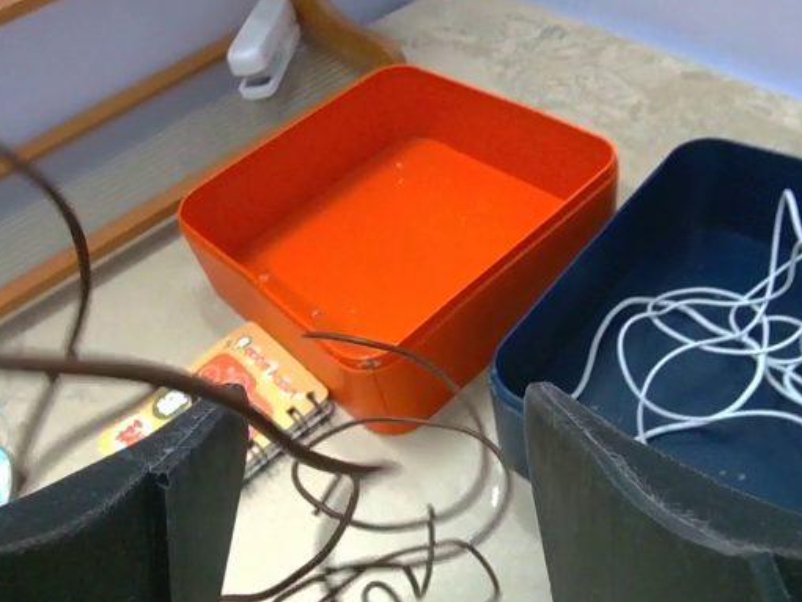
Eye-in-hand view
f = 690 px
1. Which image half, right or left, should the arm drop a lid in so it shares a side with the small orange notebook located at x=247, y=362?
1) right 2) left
2
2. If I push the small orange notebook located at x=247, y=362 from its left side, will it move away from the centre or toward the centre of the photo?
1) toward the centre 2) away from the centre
1
